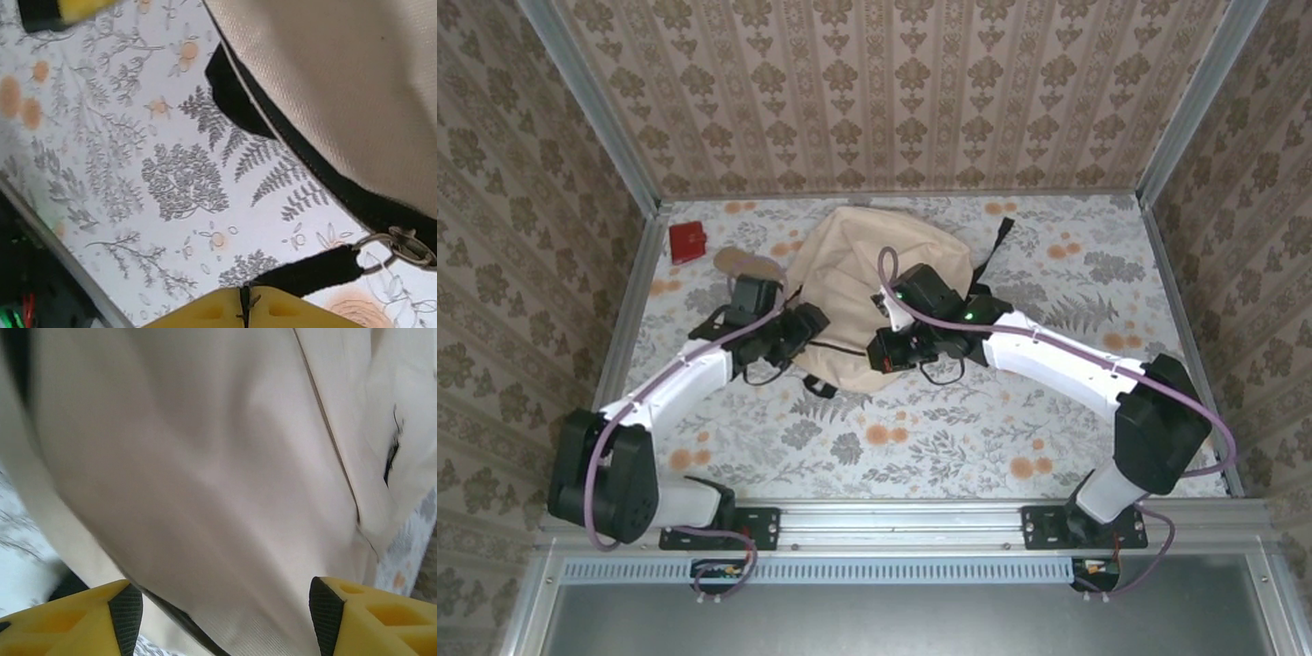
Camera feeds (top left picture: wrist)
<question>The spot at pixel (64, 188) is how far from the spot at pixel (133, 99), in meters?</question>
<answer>Approx. 0.107m.</answer>
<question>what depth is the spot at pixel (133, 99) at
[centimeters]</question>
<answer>Approx. 32.7cm.</answer>
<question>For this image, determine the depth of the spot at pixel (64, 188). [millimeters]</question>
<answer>Approx. 381mm.</answer>
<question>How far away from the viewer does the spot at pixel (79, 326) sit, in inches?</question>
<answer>Approx. 14.3in.</answer>
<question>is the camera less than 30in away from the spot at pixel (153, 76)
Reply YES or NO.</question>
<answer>YES.</answer>
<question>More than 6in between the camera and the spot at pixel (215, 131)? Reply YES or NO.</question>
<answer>YES.</answer>
